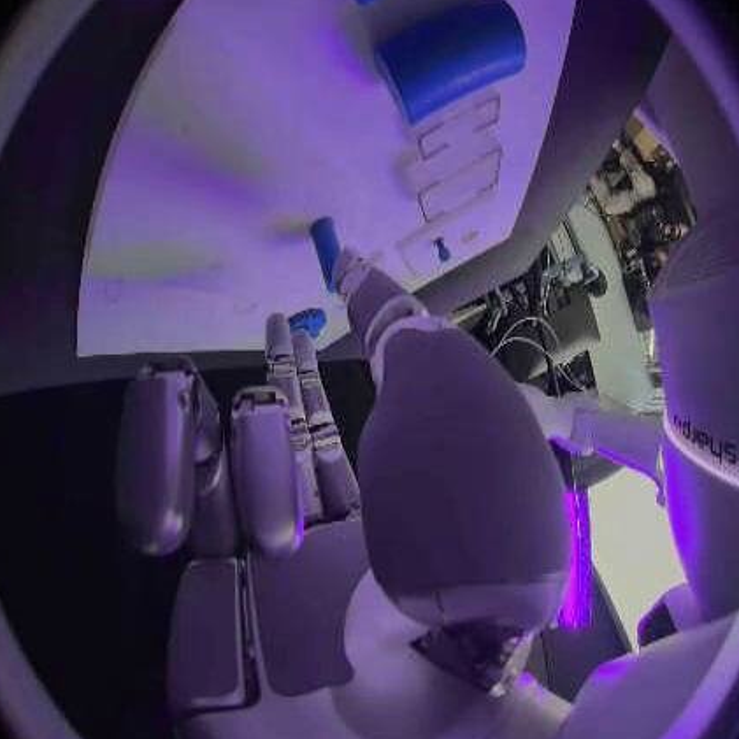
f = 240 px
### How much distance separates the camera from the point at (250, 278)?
The camera is 17.8 centimeters from the point at (250, 278).

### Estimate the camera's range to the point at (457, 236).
The point at (457, 236) sits about 25.2 centimeters away.

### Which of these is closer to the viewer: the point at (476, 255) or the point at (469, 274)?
The point at (476, 255), I think.

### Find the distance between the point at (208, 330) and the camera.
It's 21.0 centimeters away.

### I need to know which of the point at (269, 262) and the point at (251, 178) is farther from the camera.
Farther: the point at (269, 262)

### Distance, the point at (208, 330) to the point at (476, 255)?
Somewhere around 38.4 centimeters.

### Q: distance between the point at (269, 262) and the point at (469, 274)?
It comes to 39.8 centimeters.

